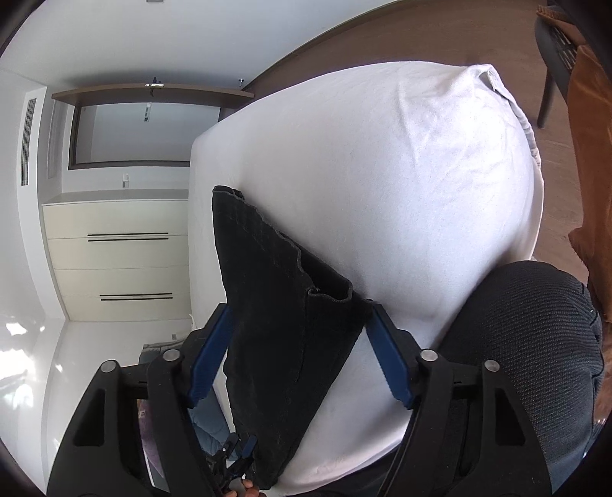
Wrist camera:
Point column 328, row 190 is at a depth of 155 mm.
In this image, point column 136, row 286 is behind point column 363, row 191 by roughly 2903 mm.
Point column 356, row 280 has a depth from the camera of 137 mm.
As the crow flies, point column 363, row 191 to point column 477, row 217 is 66 mm.
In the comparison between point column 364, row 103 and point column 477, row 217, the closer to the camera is point column 477, row 217.
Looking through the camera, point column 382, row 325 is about 97 mm away.
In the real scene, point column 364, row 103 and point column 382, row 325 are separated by 125 mm, point to point.
